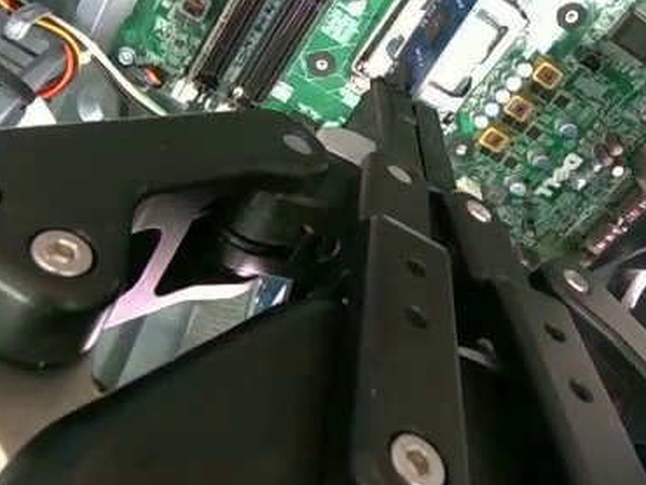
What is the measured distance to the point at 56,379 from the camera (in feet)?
0.241

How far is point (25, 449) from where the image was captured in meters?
0.060

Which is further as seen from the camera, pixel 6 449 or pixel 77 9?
pixel 77 9

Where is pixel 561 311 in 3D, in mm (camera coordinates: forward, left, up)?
(102, -35, -10)

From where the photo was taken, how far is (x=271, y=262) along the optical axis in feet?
0.368

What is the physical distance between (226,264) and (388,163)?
3.4 cm

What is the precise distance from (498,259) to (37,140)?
2.89 inches

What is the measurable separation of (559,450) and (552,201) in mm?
269

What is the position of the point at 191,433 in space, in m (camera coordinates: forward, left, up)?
(0.066, 0.012, -0.017)

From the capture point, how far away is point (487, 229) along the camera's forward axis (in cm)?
12.4

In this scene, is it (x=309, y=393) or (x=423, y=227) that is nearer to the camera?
(x=309, y=393)

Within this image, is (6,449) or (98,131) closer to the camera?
(6,449)

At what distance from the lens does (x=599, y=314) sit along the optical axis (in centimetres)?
11.3

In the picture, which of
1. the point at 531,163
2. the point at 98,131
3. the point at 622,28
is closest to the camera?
the point at 98,131

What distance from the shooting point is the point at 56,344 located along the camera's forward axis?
7.2cm

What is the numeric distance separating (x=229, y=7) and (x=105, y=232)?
21.5 centimetres

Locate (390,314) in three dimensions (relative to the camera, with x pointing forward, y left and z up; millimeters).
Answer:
(82, -8, -8)

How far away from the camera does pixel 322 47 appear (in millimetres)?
291

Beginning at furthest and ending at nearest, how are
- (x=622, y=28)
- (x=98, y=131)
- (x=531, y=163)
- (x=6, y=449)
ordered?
(x=531, y=163)
(x=622, y=28)
(x=98, y=131)
(x=6, y=449)

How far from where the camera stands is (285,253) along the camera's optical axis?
0.371 ft

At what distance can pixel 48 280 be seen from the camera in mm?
70

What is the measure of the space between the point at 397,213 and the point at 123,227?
4.4 cm
